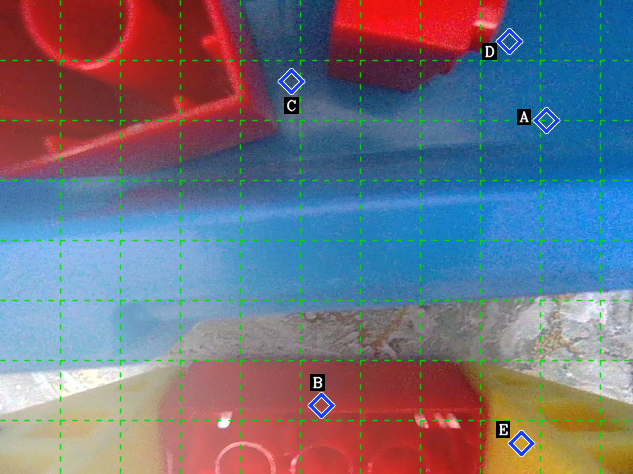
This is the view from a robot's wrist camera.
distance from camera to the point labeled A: 8.4 centimetres
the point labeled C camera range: 8.3 centimetres
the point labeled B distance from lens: 7.5 centimetres
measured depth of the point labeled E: 6.5 centimetres
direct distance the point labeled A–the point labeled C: 5.7 centimetres
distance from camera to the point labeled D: 8.1 centimetres
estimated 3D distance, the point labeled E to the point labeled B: 3.5 centimetres
